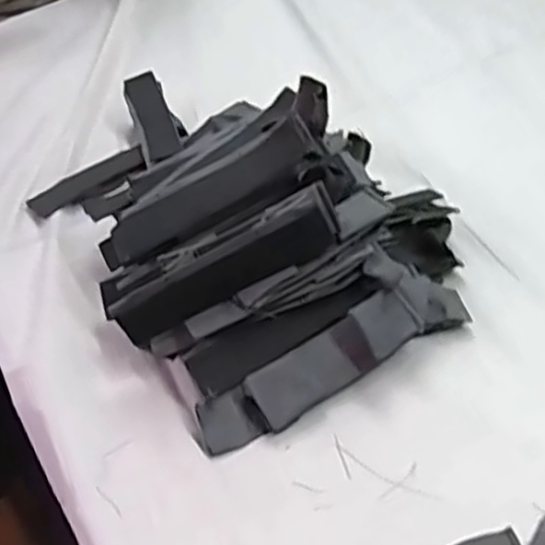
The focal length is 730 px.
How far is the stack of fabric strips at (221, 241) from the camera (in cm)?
64.3
